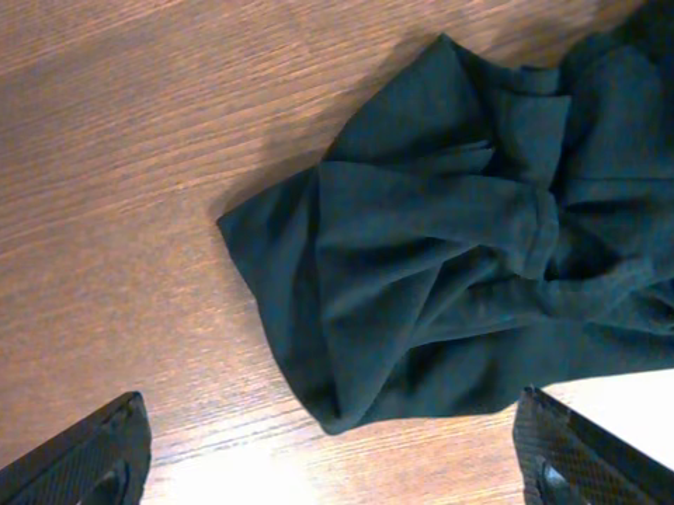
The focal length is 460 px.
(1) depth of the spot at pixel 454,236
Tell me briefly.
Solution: Roughly 20.6 cm from the viewpoint.
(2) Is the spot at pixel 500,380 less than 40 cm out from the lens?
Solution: Yes
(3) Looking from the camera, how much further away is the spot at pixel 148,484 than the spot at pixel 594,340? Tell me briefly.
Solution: 5.8 cm more distance.
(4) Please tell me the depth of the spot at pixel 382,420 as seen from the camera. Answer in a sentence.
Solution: I'd say 26.2 cm.
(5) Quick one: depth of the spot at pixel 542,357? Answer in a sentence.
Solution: The camera is 24.7 cm from the spot at pixel 542,357.
